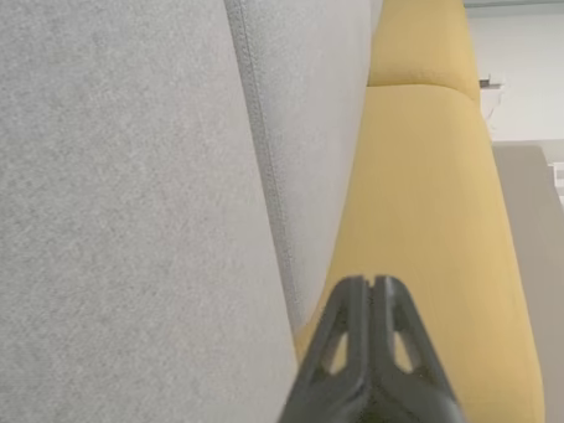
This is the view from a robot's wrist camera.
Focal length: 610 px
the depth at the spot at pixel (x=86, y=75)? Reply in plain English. I'd say 237 millimeters.
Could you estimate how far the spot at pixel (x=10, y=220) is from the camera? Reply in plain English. About 196 millimeters.
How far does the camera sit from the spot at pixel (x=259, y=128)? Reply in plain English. 654 millimeters or so.
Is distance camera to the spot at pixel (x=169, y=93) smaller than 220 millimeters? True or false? False
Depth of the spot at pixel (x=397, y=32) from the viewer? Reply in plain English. It's 2046 millimeters away.
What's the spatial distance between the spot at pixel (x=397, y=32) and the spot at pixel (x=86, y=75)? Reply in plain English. About 1948 millimeters.
